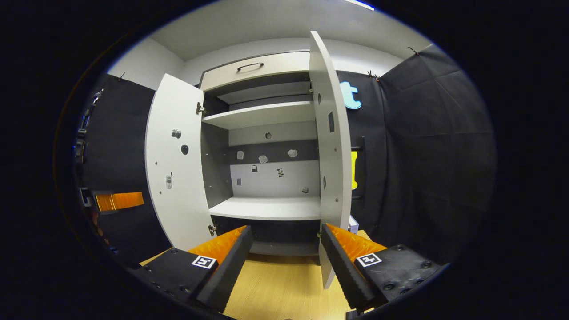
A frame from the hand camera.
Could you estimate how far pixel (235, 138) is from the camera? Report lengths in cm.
76.0 centimetres
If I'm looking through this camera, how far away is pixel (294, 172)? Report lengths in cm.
72.4 centimetres
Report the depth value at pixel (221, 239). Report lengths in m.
0.105 metres
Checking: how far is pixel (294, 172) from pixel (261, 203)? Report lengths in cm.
24.6 centimetres
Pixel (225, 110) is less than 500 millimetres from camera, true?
no
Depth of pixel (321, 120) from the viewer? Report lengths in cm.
34.2 centimetres
